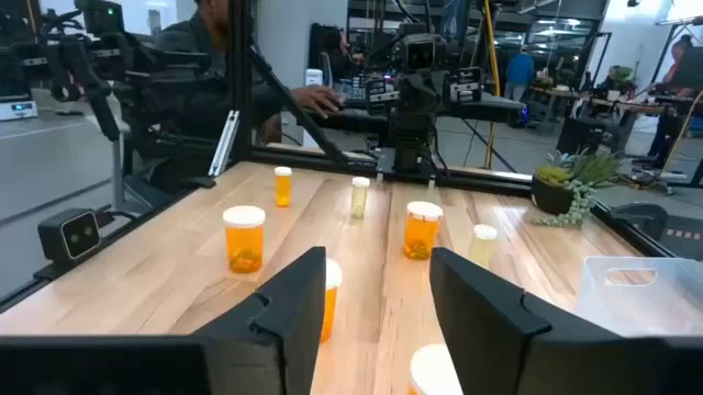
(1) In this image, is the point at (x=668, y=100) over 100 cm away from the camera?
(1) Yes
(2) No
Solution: (1)
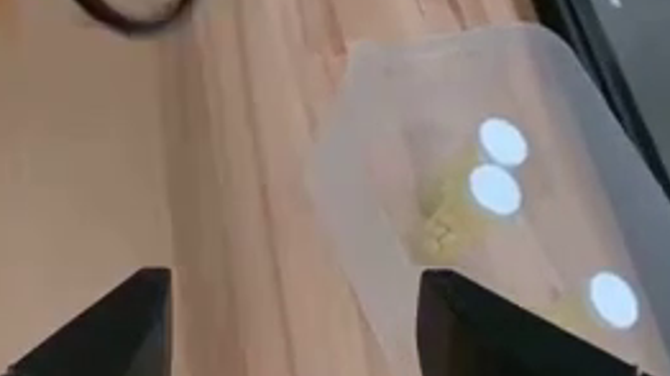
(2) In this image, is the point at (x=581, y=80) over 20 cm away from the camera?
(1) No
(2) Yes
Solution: (2)
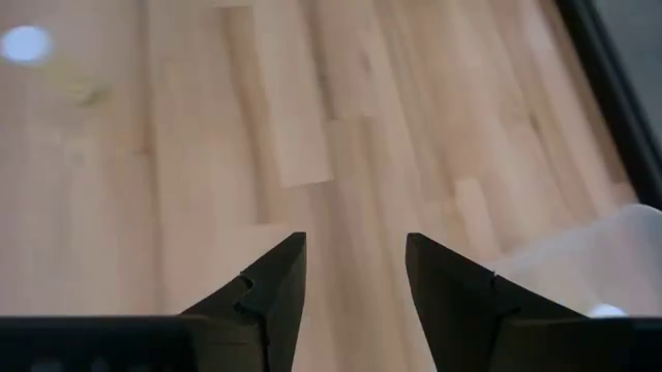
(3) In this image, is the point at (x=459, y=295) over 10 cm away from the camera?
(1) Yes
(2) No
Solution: (2)
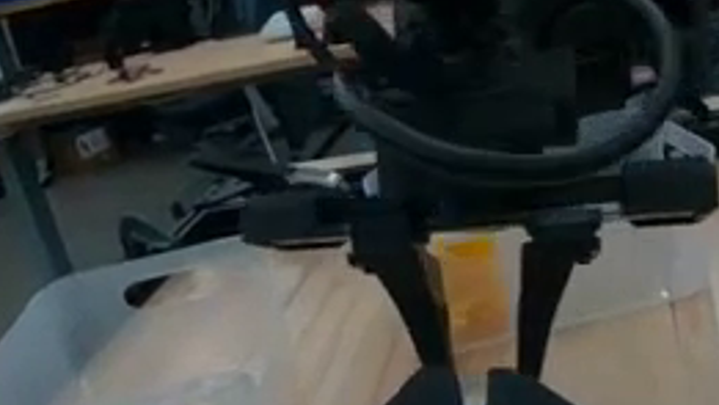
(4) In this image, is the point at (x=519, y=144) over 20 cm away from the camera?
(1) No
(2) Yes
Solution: (2)
